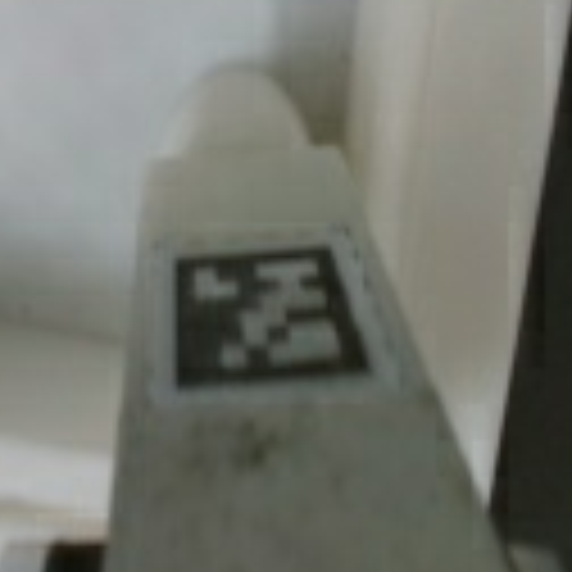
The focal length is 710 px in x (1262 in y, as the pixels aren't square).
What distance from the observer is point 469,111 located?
0.115 metres

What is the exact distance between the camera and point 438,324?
12.3cm

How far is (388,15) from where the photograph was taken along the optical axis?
0.375 ft

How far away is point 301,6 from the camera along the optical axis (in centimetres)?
13.4

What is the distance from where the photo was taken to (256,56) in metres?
0.135

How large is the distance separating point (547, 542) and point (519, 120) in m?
0.073

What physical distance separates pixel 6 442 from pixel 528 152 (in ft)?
0.293

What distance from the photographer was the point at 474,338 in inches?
4.88

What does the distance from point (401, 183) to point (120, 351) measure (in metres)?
0.059

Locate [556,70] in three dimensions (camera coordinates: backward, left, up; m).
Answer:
(-0.115, -0.042, 0.019)

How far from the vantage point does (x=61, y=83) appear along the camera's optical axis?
0.433ft

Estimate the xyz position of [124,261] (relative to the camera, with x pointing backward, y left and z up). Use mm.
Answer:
(-140, 32, 3)

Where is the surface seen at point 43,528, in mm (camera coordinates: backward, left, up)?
(-122, 42, -24)

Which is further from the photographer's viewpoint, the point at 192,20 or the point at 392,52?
the point at 192,20

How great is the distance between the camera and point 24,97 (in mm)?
132

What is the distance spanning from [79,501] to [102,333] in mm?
26

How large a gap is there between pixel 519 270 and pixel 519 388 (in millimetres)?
41

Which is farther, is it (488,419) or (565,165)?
(565,165)

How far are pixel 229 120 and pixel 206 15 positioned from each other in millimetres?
15

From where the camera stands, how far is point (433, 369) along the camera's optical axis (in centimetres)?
12.5
